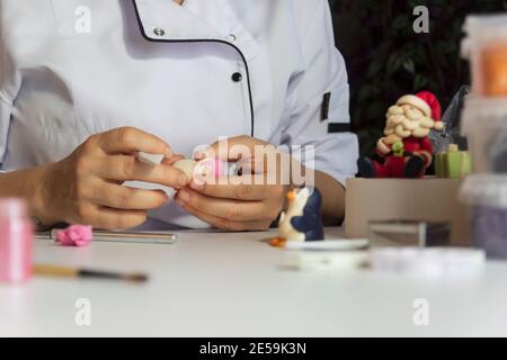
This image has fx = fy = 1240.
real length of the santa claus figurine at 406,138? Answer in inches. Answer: About 3.3 inches
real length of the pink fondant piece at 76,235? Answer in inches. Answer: About 1.2 inches
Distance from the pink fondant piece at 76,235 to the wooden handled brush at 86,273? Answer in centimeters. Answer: About 17.6 centimeters
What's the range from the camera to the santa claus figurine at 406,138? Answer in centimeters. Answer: About 107.5 centimeters
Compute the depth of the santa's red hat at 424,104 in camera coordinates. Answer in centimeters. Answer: About 106.4 centimeters
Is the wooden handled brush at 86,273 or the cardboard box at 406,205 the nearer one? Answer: The wooden handled brush
